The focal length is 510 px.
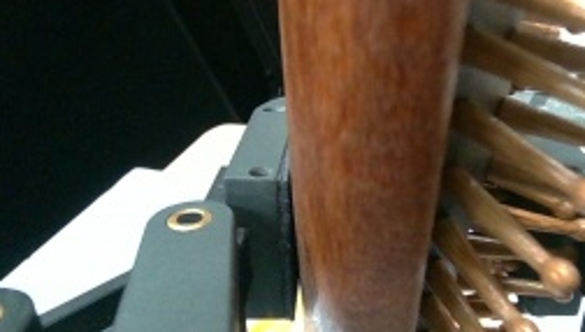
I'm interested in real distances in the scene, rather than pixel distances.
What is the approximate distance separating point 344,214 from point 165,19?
127.2 cm

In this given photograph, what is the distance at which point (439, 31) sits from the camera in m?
0.047

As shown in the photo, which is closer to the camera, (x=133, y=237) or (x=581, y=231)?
(x=581, y=231)

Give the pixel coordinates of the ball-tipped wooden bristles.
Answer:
(549, 159)

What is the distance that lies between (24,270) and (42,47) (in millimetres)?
757

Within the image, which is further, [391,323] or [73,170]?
[73,170]

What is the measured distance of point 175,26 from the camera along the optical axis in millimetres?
1263

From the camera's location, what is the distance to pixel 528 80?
0.057 metres

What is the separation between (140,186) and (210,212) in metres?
0.431

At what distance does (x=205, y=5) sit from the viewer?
1291 millimetres

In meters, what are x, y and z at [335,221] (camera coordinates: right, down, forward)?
(0.005, 0.007, 0.063)

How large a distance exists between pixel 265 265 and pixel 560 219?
0.048m

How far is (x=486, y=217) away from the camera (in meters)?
0.067

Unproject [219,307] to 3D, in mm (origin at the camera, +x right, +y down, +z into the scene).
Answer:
(-8, 16, 61)

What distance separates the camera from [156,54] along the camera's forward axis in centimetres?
124.3

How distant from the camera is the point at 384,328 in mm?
73

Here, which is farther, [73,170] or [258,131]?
[73,170]

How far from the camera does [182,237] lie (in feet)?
0.242
